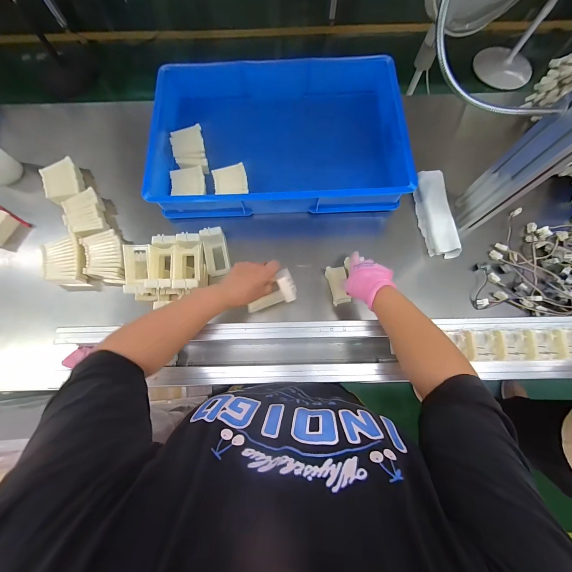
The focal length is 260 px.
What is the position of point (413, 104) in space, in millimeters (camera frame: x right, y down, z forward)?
(498, -712, 1012)

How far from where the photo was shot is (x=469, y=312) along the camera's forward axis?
25.33 inches

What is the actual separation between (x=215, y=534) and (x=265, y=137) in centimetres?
78.8

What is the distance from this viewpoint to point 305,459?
23.8 centimetres

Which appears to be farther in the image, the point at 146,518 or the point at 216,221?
the point at 216,221

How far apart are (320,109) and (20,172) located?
85.1 cm

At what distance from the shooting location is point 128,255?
0.552 metres

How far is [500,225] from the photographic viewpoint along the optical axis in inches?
25.81

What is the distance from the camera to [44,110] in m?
1.023

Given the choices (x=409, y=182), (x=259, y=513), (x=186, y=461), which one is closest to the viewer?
(x=259, y=513)

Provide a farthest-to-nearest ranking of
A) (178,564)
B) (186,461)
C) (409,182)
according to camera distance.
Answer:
(409,182), (186,461), (178,564)

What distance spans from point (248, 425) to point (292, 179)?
0.614m

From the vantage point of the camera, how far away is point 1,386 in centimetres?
59.4

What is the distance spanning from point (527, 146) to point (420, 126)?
28.05 inches

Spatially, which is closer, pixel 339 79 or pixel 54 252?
pixel 54 252

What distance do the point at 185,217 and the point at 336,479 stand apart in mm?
622

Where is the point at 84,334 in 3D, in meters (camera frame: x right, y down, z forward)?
(-0.377, 0.092, 0.484)

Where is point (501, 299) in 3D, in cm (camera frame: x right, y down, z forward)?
(49.1, 3.0, 58.8)

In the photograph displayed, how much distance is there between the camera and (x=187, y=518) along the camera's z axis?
0.178m

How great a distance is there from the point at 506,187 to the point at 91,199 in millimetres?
925

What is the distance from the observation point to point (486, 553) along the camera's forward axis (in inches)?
6.63

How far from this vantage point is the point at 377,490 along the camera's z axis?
210 mm
